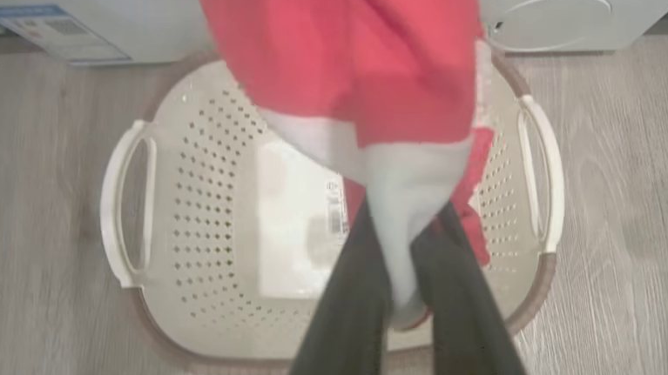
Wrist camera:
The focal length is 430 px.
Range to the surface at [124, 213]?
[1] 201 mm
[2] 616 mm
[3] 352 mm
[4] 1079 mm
3
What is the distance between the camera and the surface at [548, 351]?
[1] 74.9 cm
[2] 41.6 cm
2
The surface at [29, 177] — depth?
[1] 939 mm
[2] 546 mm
2
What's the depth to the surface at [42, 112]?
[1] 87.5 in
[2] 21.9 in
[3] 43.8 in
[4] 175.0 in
2
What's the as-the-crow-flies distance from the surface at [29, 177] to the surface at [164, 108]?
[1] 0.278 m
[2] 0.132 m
1
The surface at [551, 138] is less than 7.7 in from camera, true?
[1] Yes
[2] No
2
